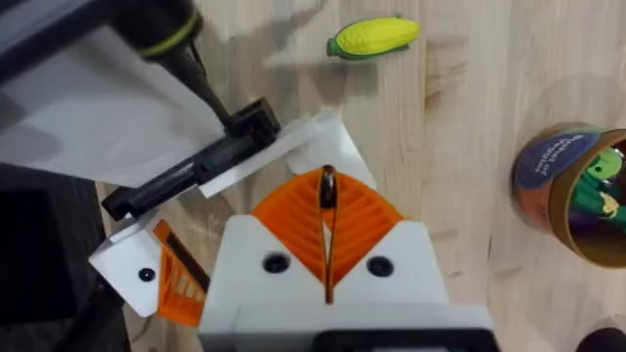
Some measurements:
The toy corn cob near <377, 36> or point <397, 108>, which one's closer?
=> The toy corn cob near <377, 36> is nearer.
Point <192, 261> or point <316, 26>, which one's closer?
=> Point <192, 261> is nearer.
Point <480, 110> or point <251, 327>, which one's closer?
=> Point <251, 327> is nearer.
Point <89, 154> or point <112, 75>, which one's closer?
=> Point <112, 75> is nearer.
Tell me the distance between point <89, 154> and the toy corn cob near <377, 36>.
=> Estimated: 278mm.
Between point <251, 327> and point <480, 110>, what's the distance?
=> Roughly 381mm.
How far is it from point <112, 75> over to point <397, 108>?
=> It's about 322mm.
